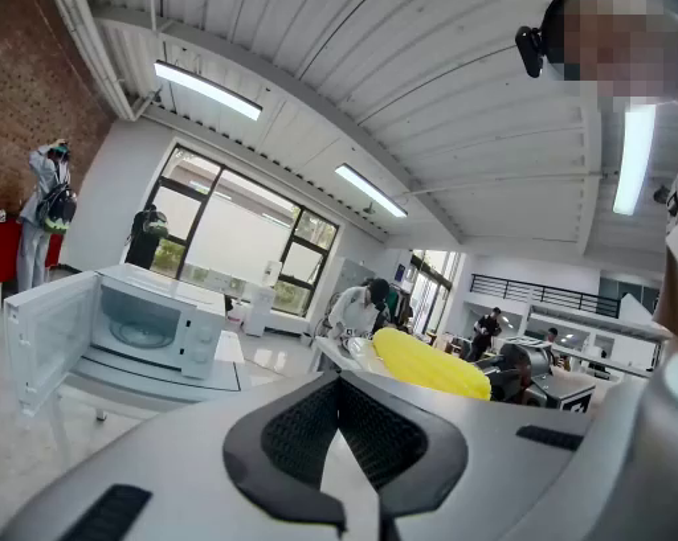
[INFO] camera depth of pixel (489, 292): 576 centimeters
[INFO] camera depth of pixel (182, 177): 273 centimeters
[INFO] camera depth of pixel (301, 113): 188 centimeters
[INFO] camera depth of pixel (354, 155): 238 centimeters
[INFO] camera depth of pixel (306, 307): 438 centimeters
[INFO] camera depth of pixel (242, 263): 353 centimeters
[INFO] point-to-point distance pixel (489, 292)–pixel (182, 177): 857 centimeters
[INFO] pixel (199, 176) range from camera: 289 centimeters
